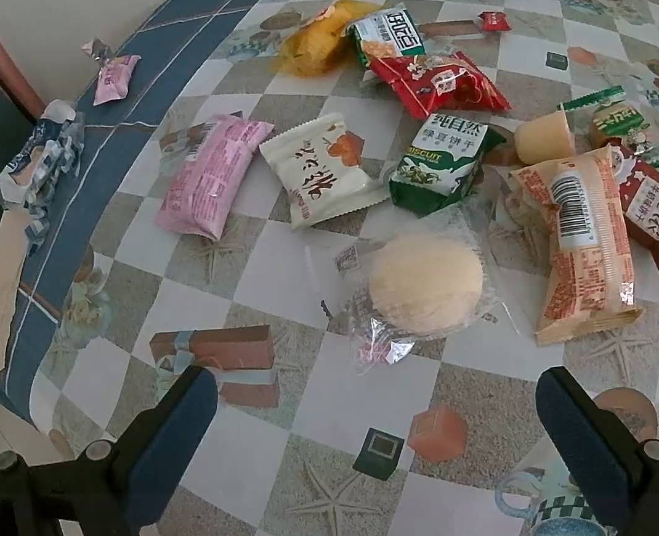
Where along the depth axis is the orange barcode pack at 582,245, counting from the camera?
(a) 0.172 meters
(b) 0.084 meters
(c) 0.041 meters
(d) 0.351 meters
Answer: (a) 0.172 meters
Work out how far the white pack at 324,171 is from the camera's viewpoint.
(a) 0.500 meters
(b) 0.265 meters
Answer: (b) 0.265 meters
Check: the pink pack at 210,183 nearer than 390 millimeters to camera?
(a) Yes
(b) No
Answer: (a) Yes
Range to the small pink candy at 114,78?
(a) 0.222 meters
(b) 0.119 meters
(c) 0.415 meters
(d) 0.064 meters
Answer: (c) 0.415 meters
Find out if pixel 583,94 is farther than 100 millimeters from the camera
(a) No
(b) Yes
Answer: (b) Yes
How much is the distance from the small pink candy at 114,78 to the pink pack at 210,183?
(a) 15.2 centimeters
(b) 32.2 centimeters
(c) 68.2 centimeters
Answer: (b) 32.2 centimeters
